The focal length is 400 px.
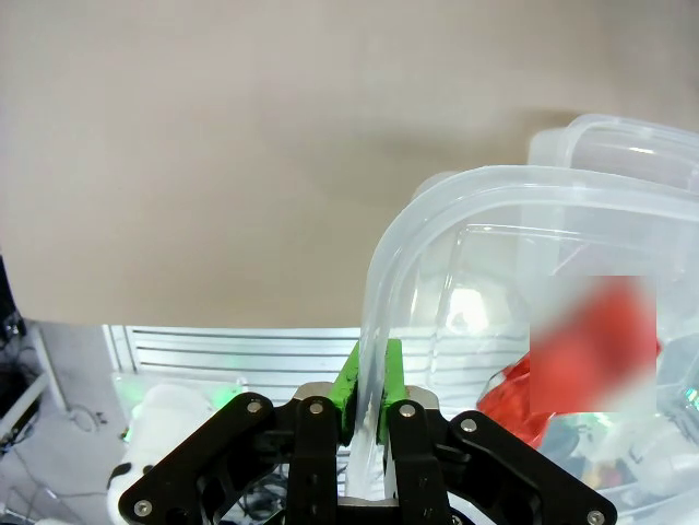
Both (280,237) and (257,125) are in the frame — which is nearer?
(257,125)

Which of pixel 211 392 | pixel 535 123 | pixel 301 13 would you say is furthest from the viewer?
pixel 211 392

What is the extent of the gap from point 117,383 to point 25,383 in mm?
1522

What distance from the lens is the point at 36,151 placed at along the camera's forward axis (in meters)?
0.325

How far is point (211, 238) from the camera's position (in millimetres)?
370

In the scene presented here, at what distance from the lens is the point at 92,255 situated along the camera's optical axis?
371 mm

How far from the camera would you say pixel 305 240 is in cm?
37.4

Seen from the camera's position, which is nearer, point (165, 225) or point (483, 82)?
point (483, 82)

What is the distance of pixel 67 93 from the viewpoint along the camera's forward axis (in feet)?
1.006

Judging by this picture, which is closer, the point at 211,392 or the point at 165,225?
the point at 165,225

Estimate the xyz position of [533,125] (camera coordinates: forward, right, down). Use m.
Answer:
(0.339, 0.179, -0.139)

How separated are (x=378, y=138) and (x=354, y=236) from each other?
3.74 inches

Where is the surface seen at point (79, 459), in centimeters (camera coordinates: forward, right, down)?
(162.2, -147.6, 104.6)

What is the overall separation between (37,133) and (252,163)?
0.848 ft

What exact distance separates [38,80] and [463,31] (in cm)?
44.1

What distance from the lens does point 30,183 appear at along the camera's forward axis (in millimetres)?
336

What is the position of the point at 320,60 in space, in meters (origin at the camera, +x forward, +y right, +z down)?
(0.316, -0.025, -0.182)

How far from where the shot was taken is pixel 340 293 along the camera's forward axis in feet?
1.297

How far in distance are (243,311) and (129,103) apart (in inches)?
9.49

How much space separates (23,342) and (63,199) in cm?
163.9

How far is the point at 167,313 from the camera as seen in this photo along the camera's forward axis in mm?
397

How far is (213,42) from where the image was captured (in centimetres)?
30.4

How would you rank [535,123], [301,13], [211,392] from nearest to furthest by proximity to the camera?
[301,13]
[535,123]
[211,392]
